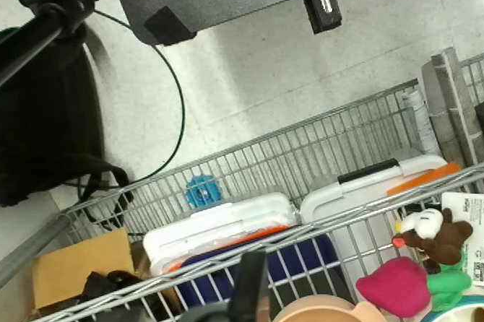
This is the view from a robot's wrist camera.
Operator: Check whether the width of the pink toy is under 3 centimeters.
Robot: nope
